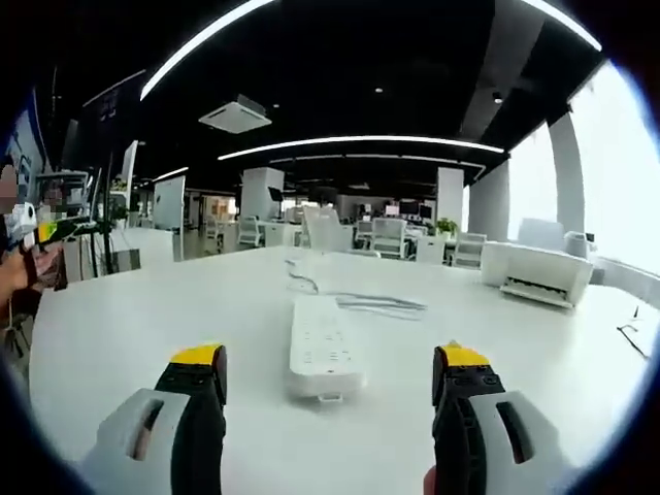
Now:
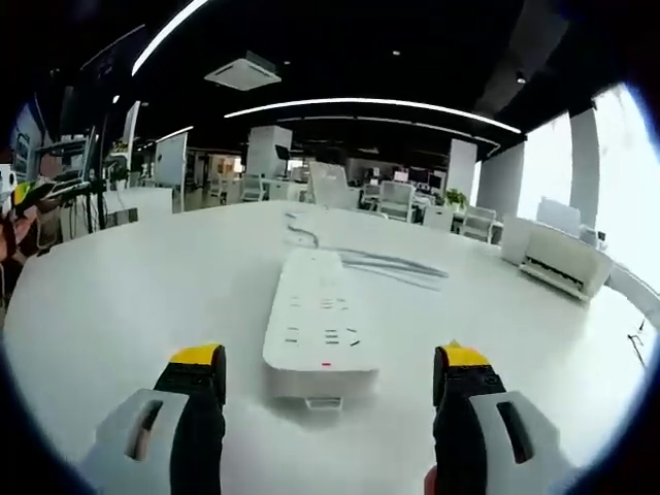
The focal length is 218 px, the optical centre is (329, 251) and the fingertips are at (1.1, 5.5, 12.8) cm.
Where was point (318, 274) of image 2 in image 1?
[321, 316]
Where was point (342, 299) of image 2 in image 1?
[340, 332]
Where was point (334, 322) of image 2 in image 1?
[335, 347]
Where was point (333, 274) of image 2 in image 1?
[332, 315]
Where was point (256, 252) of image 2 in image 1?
[261, 298]
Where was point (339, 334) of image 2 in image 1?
[339, 354]
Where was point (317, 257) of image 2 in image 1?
[317, 302]
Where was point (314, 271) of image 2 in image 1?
[315, 314]
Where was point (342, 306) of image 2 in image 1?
[340, 337]
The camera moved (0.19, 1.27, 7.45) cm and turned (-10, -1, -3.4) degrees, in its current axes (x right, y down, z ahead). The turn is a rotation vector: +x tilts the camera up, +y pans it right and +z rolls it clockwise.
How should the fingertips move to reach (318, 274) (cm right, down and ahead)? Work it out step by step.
In image 1: (321, 316)
Lens distortion: small
Without the rotation = (321, 316) rotated by (10, 1, 3.4) degrees = (322, 276)
Disparity in x = 322 − 318 = 4 px, too small to triangulate
Estimated depth ≈ 21.4 cm
Right of the camera = (x − centre x) × depth / focal length = (318 − 329) × 21.4 / 218 = -1.1 cm
Down from the camera = (y − centre y) × depth / focal length = (274 − 251) × 21.4 / 218 = 2.3 cm
From the fingertips = (right, down, depth) − fingertips = (-1.1, 2.3, 21.4) − (1.1, 5.5, 12.8) = (-2.2, -3.2, 8.6) cm
Between the fingers? no
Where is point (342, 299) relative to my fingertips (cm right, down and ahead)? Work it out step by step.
In image 1: (340, 332)
Lens distortion: small
Without the rotation = (340, 332) rotated by (10, 1, 3.4) degrees = (340, 292)
Disparity in y = 292 − 299 = -7 px, too small to triangulate
Estimated depth ≈ 17.2 cm
Right of the camera = (x − centre x) × depth / focal length = (342 − 329) × 17.2 / 218 = 1.0 cm
Down from the camera = (y − centre y) × depth / focal length = (299 − 251) × 17.2 / 218 = 3.8 cm
From the fingertips = (right, down, depth) − fingertips = (1.0, 3.8, 17.2) − (1.1, 5.5, 12.8) = (-0.1, -1.7, 4.4) cm
Between the fingers? no
